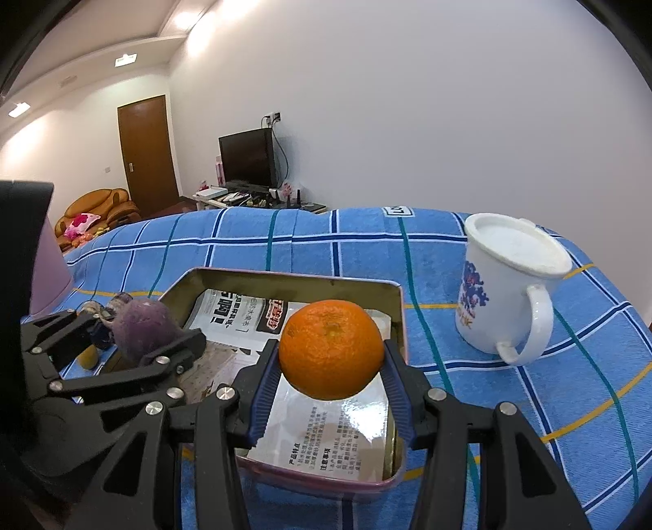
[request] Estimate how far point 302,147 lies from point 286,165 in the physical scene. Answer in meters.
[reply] roughly 0.23 m
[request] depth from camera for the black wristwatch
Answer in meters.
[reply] I can't tell, because I don't see any black wristwatch.
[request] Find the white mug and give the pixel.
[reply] 509,285
